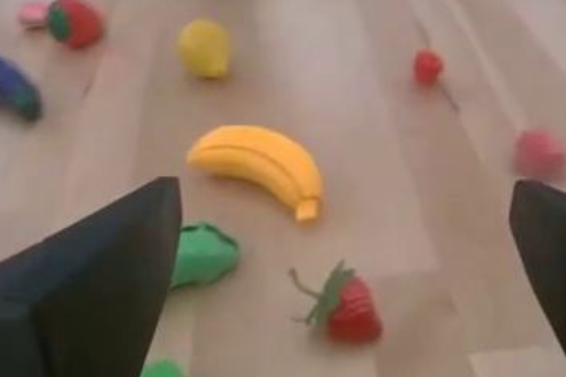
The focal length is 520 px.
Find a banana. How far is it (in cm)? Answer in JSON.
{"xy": [247, 153], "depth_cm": 33.1}
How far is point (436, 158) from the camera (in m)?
0.355
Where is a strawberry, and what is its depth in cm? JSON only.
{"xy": [343, 315], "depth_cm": 25.6}
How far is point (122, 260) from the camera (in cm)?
8.1
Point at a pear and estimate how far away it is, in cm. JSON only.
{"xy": [204, 42], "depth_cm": 40.9}
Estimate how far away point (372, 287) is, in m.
0.290
